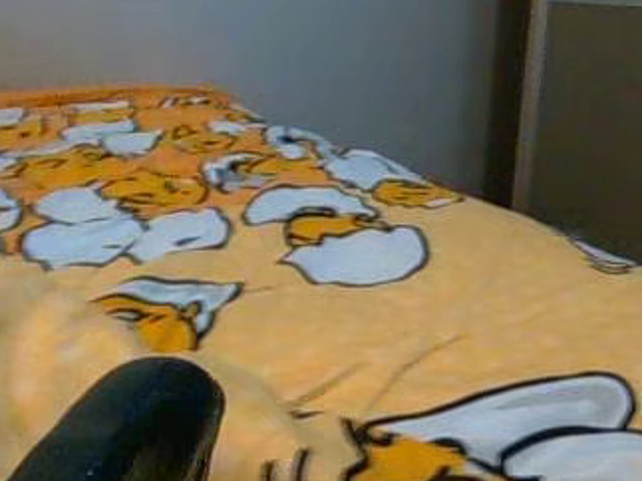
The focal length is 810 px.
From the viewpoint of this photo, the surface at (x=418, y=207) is 0.820 meters away.
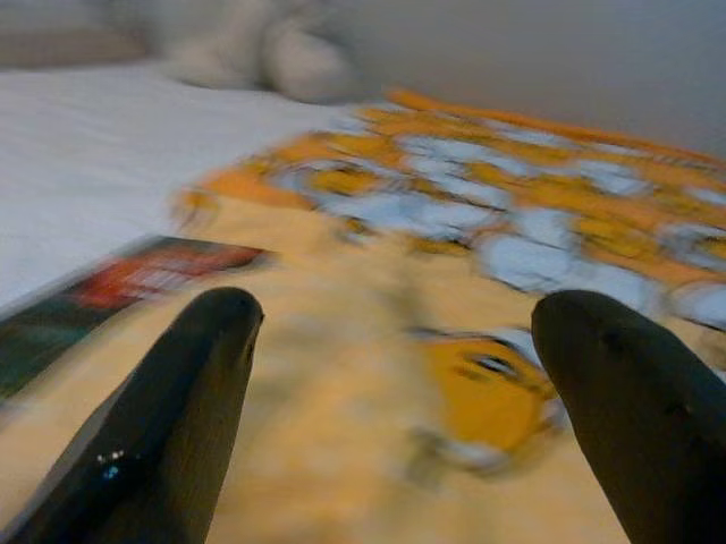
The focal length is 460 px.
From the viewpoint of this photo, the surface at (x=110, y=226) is 0.486 meters away.
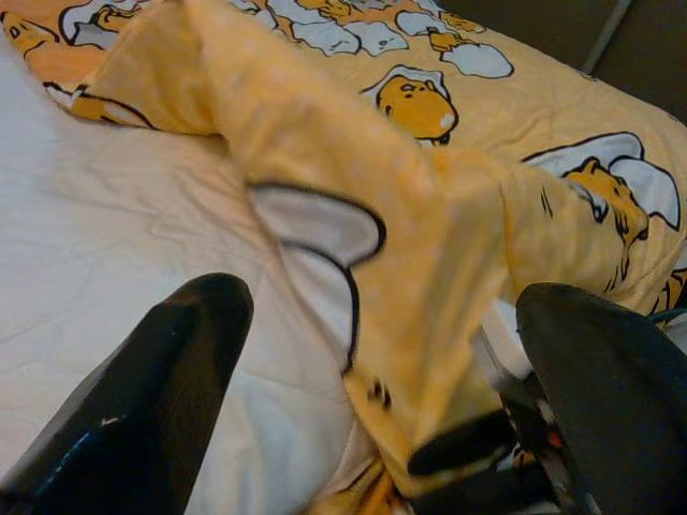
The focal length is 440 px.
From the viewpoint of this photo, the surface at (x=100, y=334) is 0.281 meters away.
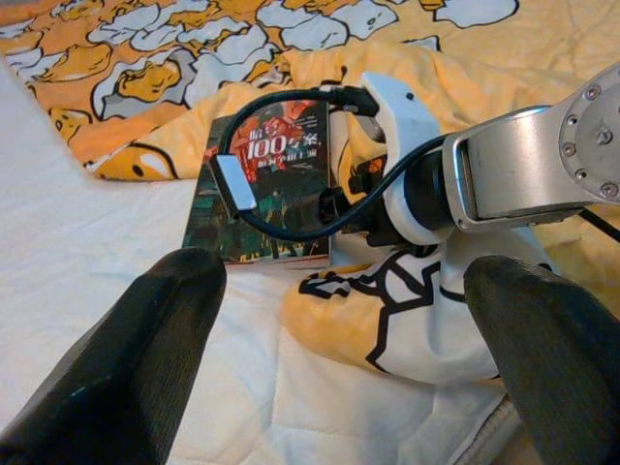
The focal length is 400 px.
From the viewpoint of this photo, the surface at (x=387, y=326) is 0.246 meters away.
